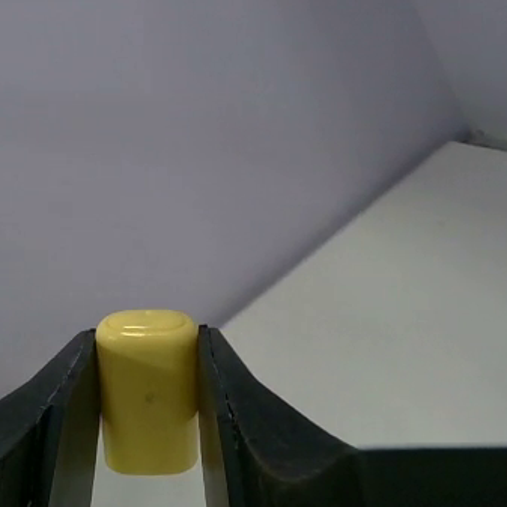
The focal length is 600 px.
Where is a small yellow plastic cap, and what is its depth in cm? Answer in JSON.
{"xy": [146, 345], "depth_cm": 13.0}
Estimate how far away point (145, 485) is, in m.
0.67
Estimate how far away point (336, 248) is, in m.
0.81
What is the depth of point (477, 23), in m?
0.68
